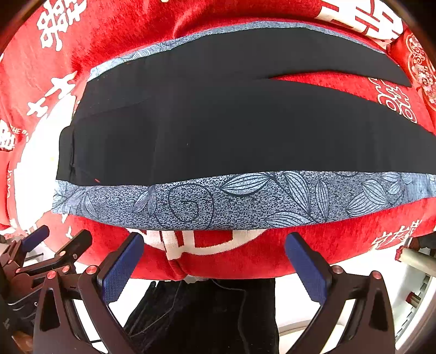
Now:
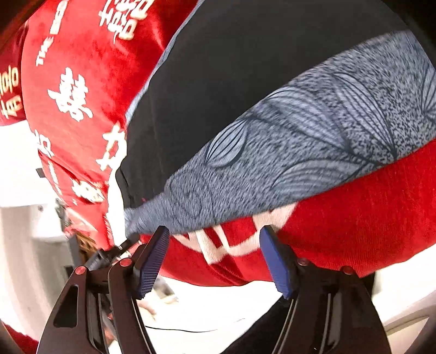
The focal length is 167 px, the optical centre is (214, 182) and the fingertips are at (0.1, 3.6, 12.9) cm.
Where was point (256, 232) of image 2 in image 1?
[230, 241]
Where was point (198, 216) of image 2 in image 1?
[190, 222]
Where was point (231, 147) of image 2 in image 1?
[249, 187]
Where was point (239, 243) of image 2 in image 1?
[208, 245]
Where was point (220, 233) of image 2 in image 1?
[188, 235]
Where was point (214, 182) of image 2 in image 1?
[220, 202]
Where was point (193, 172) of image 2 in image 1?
[205, 189]
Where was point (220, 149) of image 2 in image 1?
[240, 184]
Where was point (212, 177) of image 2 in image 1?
[221, 198]
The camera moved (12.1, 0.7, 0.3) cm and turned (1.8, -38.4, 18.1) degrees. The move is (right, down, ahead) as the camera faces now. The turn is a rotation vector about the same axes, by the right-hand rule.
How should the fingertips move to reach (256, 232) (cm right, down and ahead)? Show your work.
In image 1: (230, 241)
Lens distortion: small
With the camera's turn undone = (230, 241) rotated by (-1.8, 38.4, -18.1) degrees = (406, 240)
Parallax in x = 406 - 256 = 150 px
Pixels from centre = 406 - 214 = 192 px
Depth = (focal length * move right - pixels from centre * move ahead) / parallax = (167 * 12.1 - 192 * 0.3) / 150 = (2020.7 - 57.6) / 150 = 1963.1 / 150 = 13.1 cm
Right of the camera ≈ 3.5 cm
Down from the camera ≈ 4.2 cm
From the fingertips = (right, down, depth) - fingertips = (3.5, 4.2, 13.1) - (0.1, 3.6, 12.9) = (3.4, 0.6, 0.2) cm
Between the fingers? maybe
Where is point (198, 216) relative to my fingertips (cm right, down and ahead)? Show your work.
In image 1: (190, 222)
Lens distortion: small
With the camera's turn undone = (190, 222) rotated by (-1.8, 38.4, -18.1) degrees = (328, 221)
Parallax in x = 328 - 198 = 130 px
Pixels from centre = 328 - 214 = 114 px
Depth = (focal length * move right - pixels from centre * move ahead) / parallax = (167 * 12.1 - 114 * 0.3) / 130 = (2020.7 - 34.2) / 130 = 1986.5 / 130 = 15.3 cm
Right of the camera = (x - centre x) * depth / focal length = (198 - 214) * 15.3 / 167 = -1.5 cm
Down from the camera = (y - centre y) * depth / focal length = (216 - 182) * 15.3 / 167 = 3.1 cm
From the fingertips = (right, down, depth) - fingertips = (-1.5, 3.1, 15.3) - (0.1, 3.6, 12.9) = (-1.6, -0.5, 2.4) cm
Between the fingers? no
